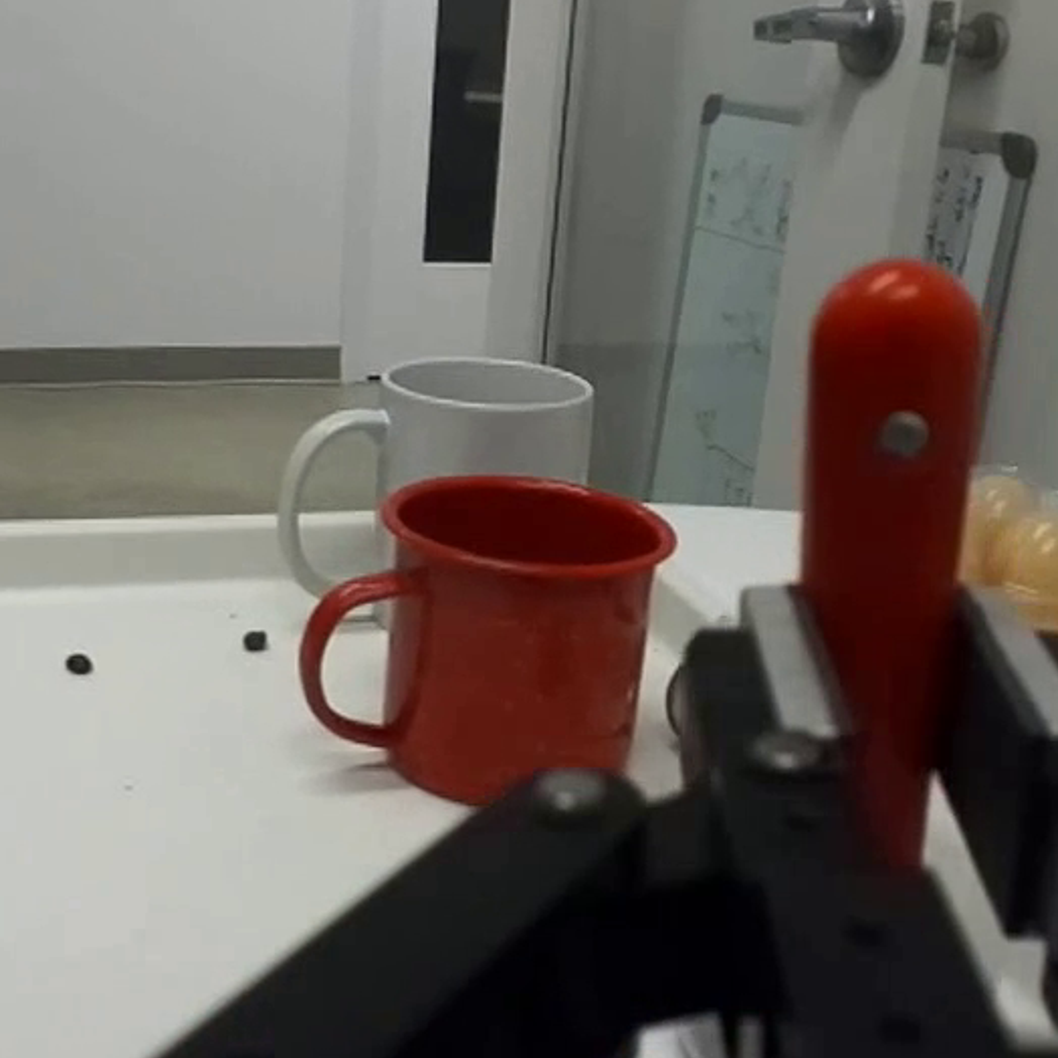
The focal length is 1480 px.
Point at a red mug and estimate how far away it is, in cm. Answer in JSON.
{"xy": [511, 582], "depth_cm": 41.1}
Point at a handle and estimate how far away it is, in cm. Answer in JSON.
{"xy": [360, 420], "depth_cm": 53.4}
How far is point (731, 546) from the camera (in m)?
0.692
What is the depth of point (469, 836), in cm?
11.6
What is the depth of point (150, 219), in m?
3.156
